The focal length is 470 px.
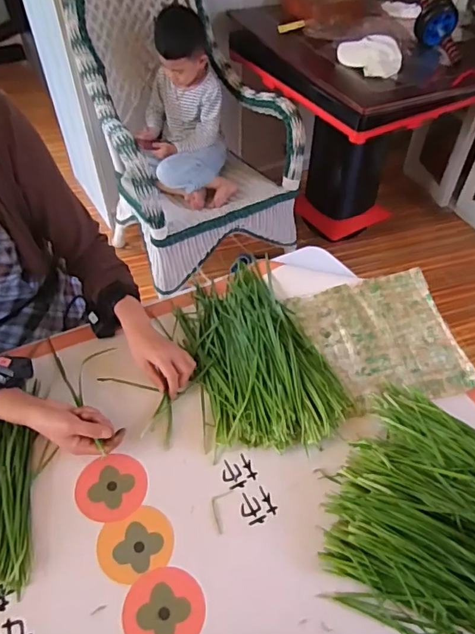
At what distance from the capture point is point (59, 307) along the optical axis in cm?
92.9

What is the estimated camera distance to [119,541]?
0.59 meters

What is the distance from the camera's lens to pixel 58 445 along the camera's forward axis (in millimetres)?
664

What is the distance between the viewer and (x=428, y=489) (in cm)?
57.1

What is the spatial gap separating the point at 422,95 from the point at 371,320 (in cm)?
95.0

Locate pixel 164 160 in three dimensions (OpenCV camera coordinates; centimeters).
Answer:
(-22.3, -48.7, 163.7)

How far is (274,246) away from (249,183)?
290mm

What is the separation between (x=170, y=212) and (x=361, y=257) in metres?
0.90

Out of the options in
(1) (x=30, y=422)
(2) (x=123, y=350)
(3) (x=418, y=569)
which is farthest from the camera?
(2) (x=123, y=350)

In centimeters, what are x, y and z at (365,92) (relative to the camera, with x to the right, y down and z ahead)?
(39.3, -65.2, 148.7)

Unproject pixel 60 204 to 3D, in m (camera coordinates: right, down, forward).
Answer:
(-0.272, -0.167, 0.799)

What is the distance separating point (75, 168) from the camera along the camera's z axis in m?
2.17

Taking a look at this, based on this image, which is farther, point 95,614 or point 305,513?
point 305,513

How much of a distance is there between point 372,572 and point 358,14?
1.84 meters

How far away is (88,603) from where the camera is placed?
53.6cm

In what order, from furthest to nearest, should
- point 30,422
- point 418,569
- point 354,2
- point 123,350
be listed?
point 354,2 > point 123,350 > point 30,422 > point 418,569

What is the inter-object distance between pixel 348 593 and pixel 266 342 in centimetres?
38.4

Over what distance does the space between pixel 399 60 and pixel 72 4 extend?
3.099 ft

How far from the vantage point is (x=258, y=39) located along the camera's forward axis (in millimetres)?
1657

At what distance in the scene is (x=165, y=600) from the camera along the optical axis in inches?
21.15

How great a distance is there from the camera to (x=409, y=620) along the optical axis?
1.688 feet

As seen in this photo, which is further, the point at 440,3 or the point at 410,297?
the point at 440,3
